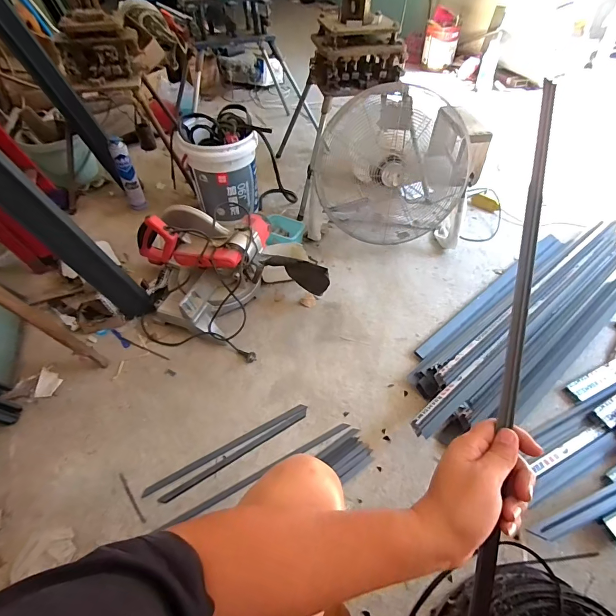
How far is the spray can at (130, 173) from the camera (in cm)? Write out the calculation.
Opposite edges: (114, 137), (140, 210)
Actual size ≈ 33.2 cm
Size in the image = √((140 - 114)² + (210 - 137)²) = 77 px
Focal length ≈ 360 px
Distance = focal length × actual size / size in the image = 360 × 33.2 / 77 = 155.2 cm
